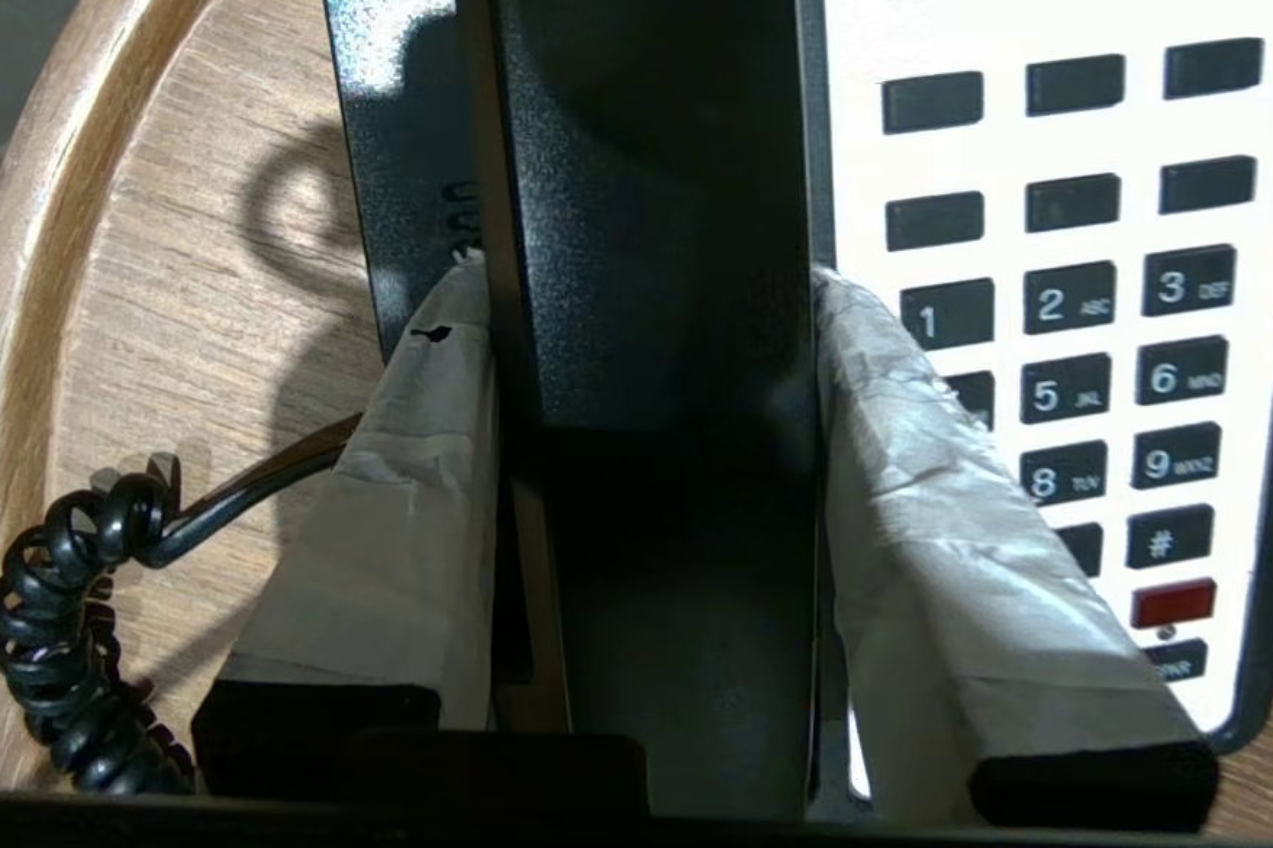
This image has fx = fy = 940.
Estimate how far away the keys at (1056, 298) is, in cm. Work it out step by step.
Actual span ≈ 1.5 cm
Edges: (1023, 303), (1114, 291)
Span in pixels = sqrt((1114 - 1023)^2 + (303 - 291)^2) = 92 px
Distance from the camera = focal length * actual span / span in pixels = 940 * 1.5 / 92 = 15.3 cm
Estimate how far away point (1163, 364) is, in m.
0.156
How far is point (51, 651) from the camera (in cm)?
18.3
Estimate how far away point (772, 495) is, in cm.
9.1
